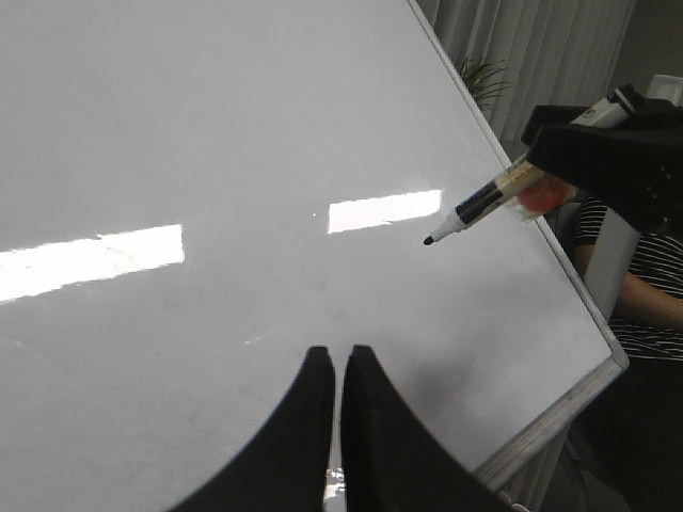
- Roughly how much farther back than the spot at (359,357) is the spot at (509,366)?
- 13.3 inches
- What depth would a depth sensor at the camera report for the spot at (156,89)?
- 13.4 inches
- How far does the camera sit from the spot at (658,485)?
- 38.9 inches
